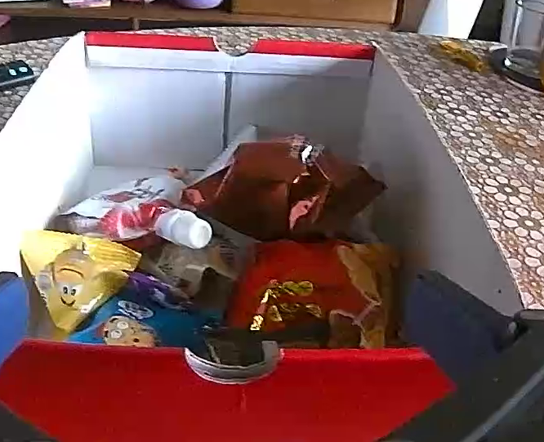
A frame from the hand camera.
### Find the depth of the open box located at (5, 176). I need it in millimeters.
about 269mm

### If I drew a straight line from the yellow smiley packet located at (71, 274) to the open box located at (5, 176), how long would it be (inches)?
about 2.3in

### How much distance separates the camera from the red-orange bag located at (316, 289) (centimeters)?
about 28.2cm

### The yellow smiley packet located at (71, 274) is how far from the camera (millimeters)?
about 292mm

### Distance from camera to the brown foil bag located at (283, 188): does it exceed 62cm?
no

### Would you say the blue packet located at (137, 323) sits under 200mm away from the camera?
no

